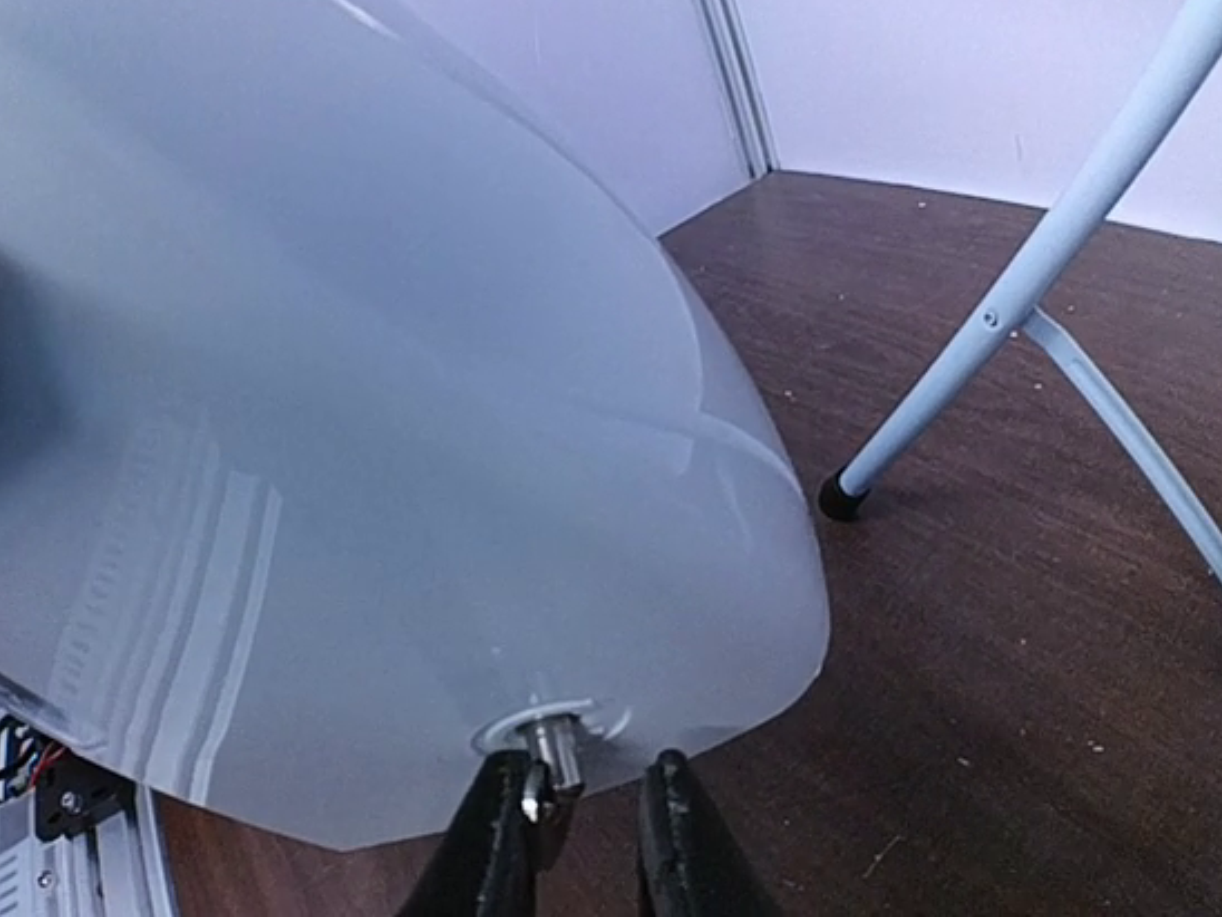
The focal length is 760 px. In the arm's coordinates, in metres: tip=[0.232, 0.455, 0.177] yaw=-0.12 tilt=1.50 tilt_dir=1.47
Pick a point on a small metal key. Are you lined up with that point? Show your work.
Small metal key: pixel (558, 741)
Going straight down, the gripper lands at: (585, 781)
Gap right in the picture ≈ 0.000 m
Gap up in the picture ≈ 0.000 m
Picture right, in the arm's axes = (cos(yaw), sin(yaw)) = (cos(-0.12), sin(-0.12)) = (0.993, -0.120)
Picture up, in the arm's axes = (-sin(yaw), cos(yaw)) = (0.120, 0.993)
Move = gap right × picture right + gap up × picture up = 0.000 × (0.993, -0.120) + 0.000 × (0.120, 0.993) = (0.000, 0.000) m
Goal = tip + move = (0.232, 0.455) + (0.000, 0.000) = (0.232, 0.455) m
Length of the move = √(0.000² + 0.000²) = 0.000 m
Lined up (within 0.02 m)? 0.000 < 0.02, so yes
